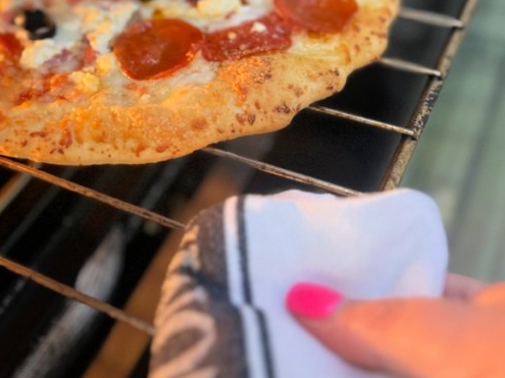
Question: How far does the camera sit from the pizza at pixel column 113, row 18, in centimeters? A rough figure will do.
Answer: About 59 centimeters.

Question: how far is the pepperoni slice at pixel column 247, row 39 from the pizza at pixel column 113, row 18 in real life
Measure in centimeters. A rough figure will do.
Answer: About 7 centimeters.

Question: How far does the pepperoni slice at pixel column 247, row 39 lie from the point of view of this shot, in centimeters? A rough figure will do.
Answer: About 57 centimeters.

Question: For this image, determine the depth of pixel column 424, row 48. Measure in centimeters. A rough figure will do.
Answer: About 64 centimeters.

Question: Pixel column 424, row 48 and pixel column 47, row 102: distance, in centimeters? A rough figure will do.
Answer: About 23 centimeters.

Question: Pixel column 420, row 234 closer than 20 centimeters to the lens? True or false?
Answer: False.

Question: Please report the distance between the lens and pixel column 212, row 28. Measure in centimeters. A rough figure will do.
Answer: About 58 centimeters.

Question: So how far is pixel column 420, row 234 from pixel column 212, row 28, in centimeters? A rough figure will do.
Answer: About 17 centimeters.

